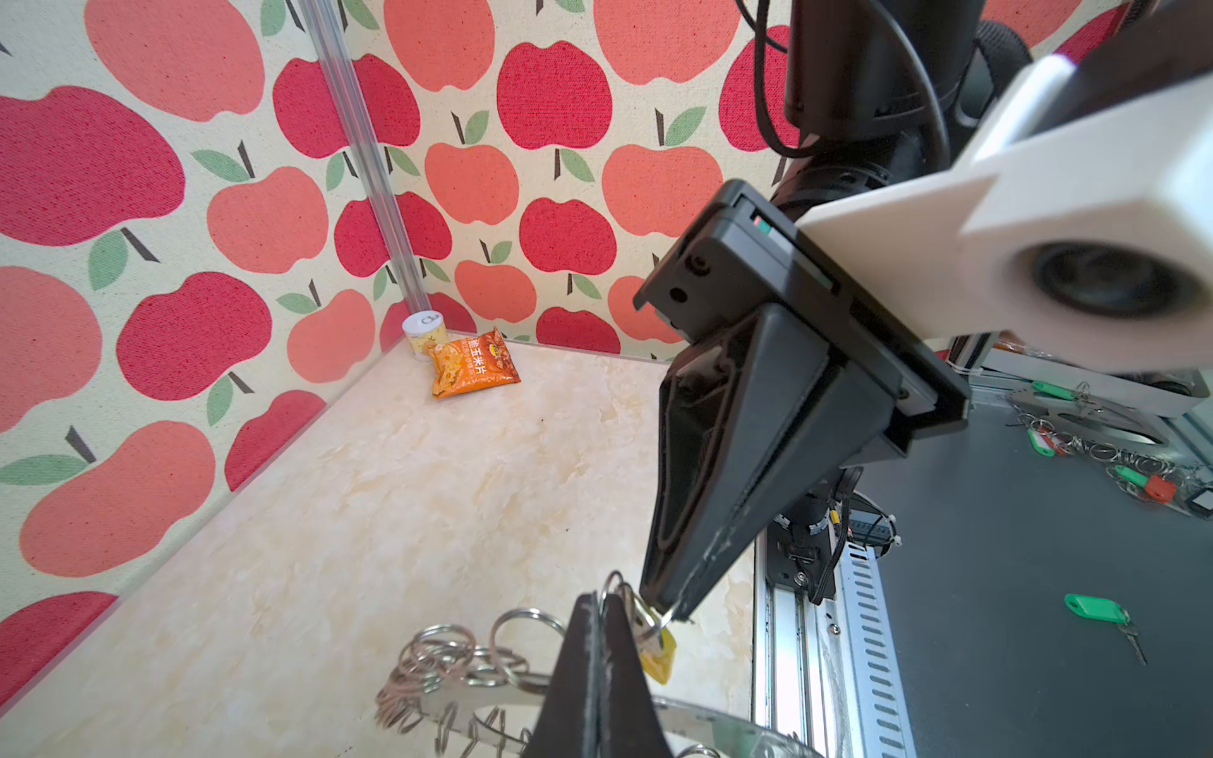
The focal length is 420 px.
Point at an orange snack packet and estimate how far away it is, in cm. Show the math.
Pixel: (474, 364)
Endpoints: (435, 370), (508, 355)
Apparent span = sqrt((508 - 435)^2 + (370 - 355)^2) = 75 px
Actual span: about 12.7 cm
Depth = focal length * actual span / apparent span = 420 * 12.7 / 75 = 71.1 cm
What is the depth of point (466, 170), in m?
0.752
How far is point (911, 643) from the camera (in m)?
0.421
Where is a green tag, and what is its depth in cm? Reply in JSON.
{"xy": [1097, 609], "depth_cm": 42.6}
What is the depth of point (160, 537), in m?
0.562
